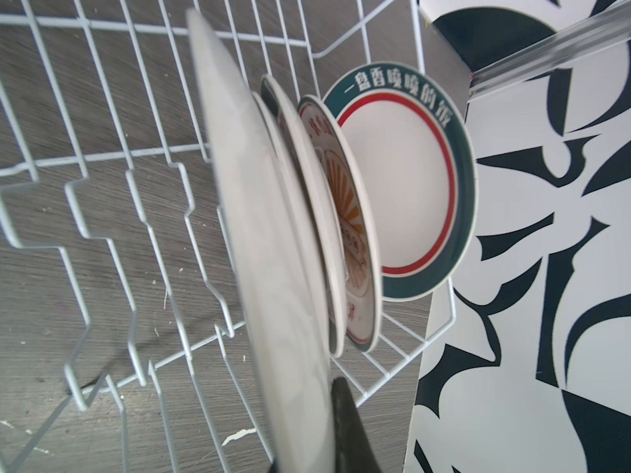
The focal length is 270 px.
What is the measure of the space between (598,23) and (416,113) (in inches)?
17.31

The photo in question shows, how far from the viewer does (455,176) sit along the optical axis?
0.17 m

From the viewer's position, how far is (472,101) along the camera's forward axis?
515mm

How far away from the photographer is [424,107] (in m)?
0.17

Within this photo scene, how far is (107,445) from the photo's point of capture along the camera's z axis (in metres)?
0.21

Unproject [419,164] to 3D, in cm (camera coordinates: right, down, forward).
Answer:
(7.1, -4.6, 17.8)

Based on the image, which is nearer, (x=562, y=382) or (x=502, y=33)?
(x=562, y=382)

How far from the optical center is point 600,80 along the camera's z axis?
0.37 meters

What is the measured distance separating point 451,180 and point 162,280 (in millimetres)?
235

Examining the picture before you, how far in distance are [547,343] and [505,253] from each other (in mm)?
131

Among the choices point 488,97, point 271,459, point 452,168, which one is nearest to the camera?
point 271,459

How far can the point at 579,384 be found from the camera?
31.7 cm

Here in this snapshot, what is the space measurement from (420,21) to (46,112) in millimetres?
460

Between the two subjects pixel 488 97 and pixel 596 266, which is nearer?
pixel 596 266

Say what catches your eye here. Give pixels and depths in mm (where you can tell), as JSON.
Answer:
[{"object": "rack", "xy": [84, 162], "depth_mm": 202}, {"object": "end plate", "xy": [404, 184], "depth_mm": 185}, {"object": "sunburst plate", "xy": [350, 229]}]

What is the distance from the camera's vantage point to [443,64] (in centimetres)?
42.3

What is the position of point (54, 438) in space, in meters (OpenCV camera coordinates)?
(-0.189, 0.137, 0.199)

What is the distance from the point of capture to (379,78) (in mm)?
178
